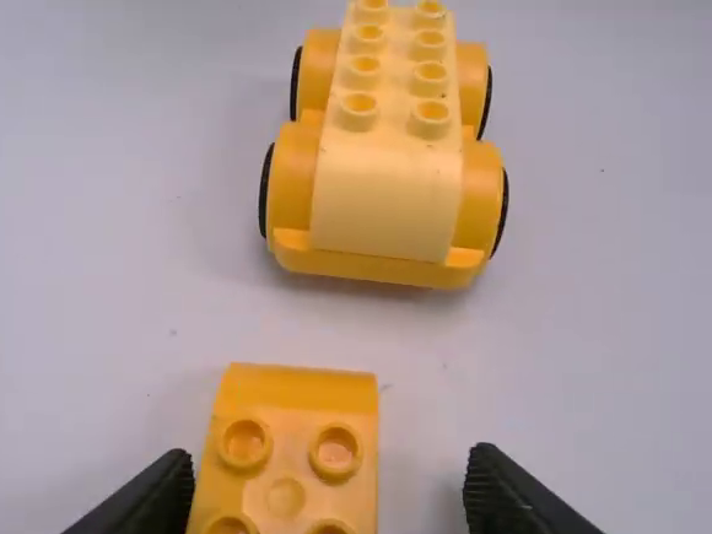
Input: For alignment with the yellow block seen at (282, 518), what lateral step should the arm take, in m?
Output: 0.008 meters left.
